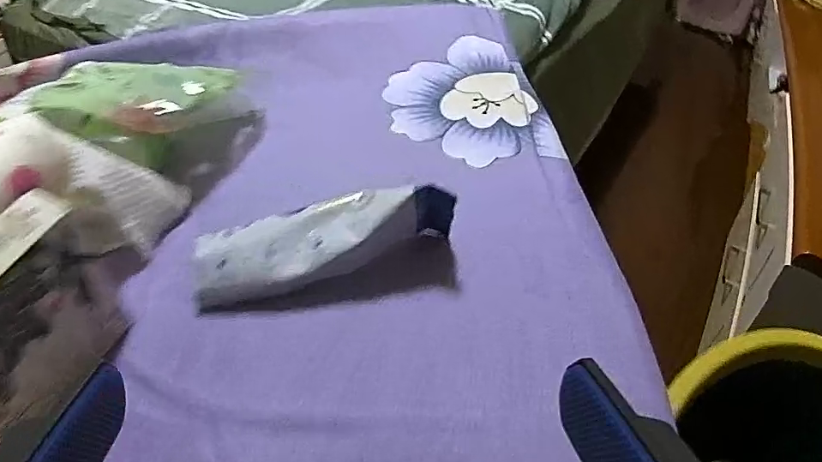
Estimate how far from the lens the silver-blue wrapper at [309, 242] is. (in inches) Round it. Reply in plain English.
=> The range from the camera to the silver-blue wrapper at [309, 242] is 9 in.
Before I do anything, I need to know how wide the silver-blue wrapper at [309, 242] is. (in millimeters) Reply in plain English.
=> The silver-blue wrapper at [309, 242] measures 35 mm across.
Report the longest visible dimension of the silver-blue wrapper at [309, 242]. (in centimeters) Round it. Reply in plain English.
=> End to end, the silver-blue wrapper at [309, 242] spans about 12 cm.
